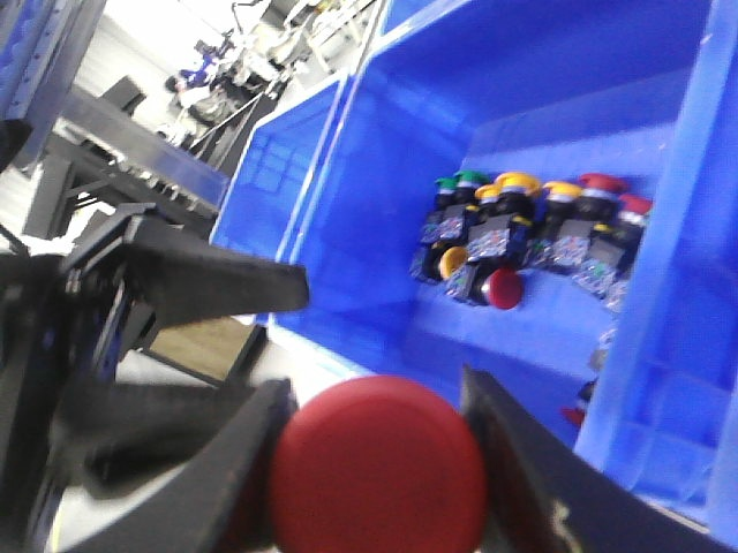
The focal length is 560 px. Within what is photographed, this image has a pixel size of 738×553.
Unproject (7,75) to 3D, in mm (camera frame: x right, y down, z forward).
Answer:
(-515, -267, 801)

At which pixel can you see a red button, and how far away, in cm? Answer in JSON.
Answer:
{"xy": [378, 466], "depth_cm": 10.1}

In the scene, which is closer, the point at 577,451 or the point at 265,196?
the point at 577,451

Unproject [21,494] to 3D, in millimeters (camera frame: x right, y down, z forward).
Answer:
(-108, 70, 174)

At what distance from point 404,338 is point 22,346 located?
1.676 feet

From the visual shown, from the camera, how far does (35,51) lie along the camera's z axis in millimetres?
850

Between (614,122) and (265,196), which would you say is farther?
(265,196)

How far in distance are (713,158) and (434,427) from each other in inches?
8.29

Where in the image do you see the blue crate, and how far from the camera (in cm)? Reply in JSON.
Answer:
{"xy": [346, 265], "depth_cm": 62.5}

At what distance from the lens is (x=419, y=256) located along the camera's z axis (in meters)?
0.650

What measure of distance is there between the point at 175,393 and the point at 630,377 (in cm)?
17.5

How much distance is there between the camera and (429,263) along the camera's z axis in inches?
24.87

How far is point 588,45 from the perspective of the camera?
48.4 cm

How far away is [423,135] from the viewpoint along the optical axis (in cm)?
66.5

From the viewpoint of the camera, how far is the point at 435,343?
60.5 centimetres

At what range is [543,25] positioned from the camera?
47.9 cm

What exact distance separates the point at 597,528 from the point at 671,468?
21.7cm

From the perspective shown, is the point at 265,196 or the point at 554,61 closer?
the point at 554,61

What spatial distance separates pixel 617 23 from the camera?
0.448 meters
